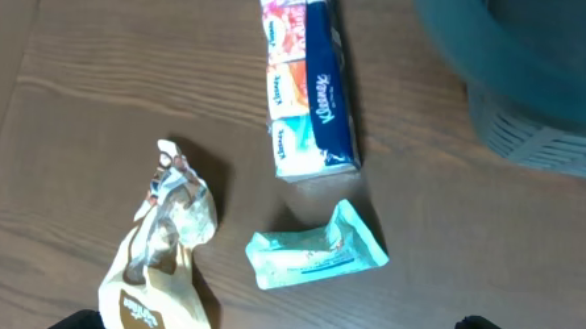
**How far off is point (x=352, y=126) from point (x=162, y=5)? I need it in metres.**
0.301 metres

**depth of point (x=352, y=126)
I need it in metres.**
0.402 metres

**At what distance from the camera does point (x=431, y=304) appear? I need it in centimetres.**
38.7 centimetres

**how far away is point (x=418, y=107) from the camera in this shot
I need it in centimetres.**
42.4 centimetres

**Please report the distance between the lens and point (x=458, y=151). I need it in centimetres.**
40.6 centimetres

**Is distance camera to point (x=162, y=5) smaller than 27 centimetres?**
no

